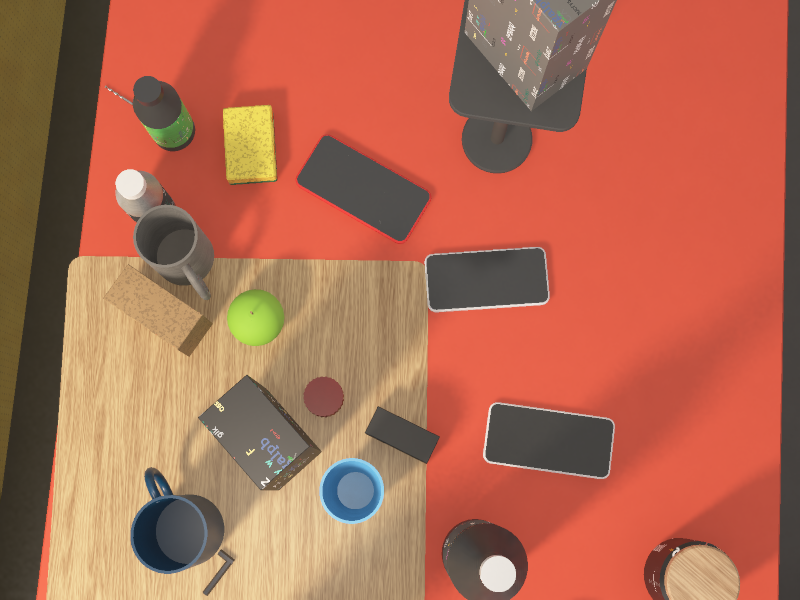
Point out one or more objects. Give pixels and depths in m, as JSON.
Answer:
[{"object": "cap", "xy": [323, 396], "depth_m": 1.256}, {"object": "sponge", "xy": [249, 144], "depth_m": 1.301}]

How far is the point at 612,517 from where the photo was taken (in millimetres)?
1253

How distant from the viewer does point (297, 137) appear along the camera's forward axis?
4.356 ft

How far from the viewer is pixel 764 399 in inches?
50.18

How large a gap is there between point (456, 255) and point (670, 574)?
42.3 centimetres

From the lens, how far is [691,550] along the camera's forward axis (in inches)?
45.10

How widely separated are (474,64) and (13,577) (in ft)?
4.52

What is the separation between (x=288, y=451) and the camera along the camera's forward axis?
1098mm

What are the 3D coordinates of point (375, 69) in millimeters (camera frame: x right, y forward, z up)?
(-29, 1342, 277)

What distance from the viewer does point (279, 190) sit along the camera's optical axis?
4.320 feet

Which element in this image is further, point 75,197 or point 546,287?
point 75,197

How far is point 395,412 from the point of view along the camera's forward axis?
1272 mm

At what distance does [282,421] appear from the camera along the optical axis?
1103 mm

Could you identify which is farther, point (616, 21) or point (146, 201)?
point (616, 21)

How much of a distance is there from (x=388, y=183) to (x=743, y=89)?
441 mm

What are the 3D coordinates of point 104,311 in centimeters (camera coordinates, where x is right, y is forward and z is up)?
(-34.3, 129.2, -1.3)

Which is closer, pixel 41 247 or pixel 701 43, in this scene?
pixel 701 43

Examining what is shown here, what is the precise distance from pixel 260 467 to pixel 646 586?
457mm
